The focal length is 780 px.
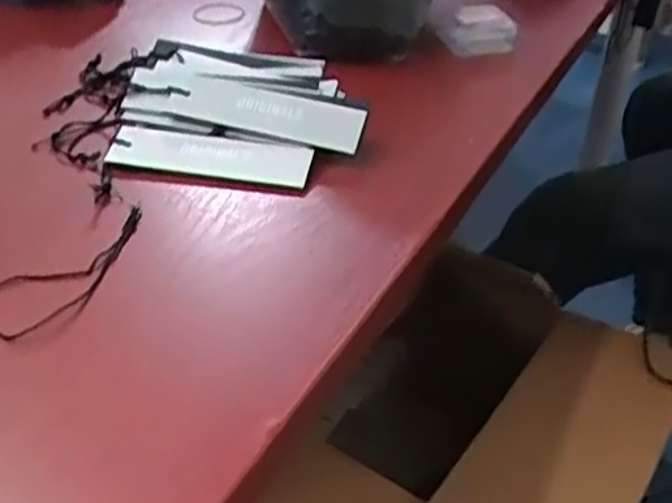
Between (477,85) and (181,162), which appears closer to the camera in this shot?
(181,162)

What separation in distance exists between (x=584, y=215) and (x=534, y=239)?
0.303 ft

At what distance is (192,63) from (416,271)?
21.75 inches

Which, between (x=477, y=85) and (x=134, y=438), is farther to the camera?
(x=477, y=85)

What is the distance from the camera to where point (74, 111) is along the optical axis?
1.877ft

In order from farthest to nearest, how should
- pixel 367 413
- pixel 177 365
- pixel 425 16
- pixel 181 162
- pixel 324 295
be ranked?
1. pixel 367 413
2. pixel 425 16
3. pixel 177 365
4. pixel 324 295
5. pixel 181 162

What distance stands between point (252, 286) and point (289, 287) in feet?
0.09

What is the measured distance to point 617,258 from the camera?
3.854 ft

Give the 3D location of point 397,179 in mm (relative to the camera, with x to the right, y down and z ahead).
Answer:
(72, -84, 913)

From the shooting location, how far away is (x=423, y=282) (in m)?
1.06

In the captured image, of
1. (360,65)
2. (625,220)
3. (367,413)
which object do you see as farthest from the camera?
(367,413)

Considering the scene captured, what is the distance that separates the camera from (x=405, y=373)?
1213 mm

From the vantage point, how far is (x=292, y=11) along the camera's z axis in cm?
66.3

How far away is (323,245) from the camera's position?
1.646ft

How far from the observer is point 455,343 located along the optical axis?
3.760 ft

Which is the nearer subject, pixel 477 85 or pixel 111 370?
pixel 111 370

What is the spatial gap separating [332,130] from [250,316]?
0.508 ft

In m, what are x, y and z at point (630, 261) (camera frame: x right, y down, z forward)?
(0.445, 0.015, 1.180)

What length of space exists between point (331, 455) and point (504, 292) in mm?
316

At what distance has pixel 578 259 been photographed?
1.18 m

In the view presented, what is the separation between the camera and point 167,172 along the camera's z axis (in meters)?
0.48

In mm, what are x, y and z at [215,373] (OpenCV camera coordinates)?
(-94, 96, 612)

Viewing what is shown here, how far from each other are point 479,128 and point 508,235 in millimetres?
429
